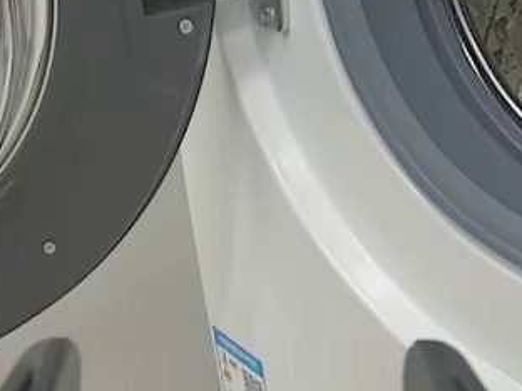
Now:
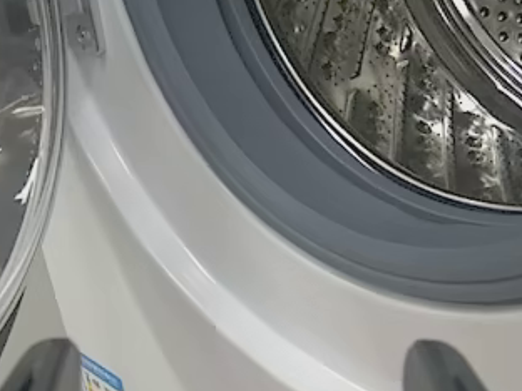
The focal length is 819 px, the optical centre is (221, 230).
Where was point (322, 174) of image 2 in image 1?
[509, 169]
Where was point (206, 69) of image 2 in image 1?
[394, 52]
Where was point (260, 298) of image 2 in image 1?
[428, 293]
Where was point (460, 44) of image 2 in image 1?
out of view
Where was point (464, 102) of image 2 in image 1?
out of view
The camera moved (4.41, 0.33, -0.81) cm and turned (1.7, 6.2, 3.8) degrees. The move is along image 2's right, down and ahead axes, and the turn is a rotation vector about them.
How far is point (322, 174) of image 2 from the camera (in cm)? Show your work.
Match in image 1: (509, 169)
Lens distortion: small
Corrected for the turn = (509, 169) rotated by (-1.7, -6.2, -3.8) degrees = (409, 179)
Parallax in x = 409 - 322 = 87 px
Pixels from centre = 409 - 221 = 188 px
Depth = (focal length · move right - pixels from centre · move ahead) / parallax = (819 · 4.41 - 188 · (-0.81)) / 87 = (3611.79 - (-152.28)) / 87 = 3764.07 / 87 = 43.3 cm
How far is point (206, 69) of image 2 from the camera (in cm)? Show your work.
Match in image 1: (394, 52)
Lens distortion: small
Corrected for the turn = (394, 52) rotated by (-1.7, -6.2, -3.8) degrees = (291, 72)
Parallax in x = 291 - 206 = 85 px
Pixels from centre = 291 - 221 = 70 px
Depth = (focal length · move right - pixels from centre · move ahead) / parallax = (819 · 4.41 - 70 · (-0.81)) / 85 = (3611.79 - (-56.7)) / 85 = 3668.49 / 85 = 43.2 cm
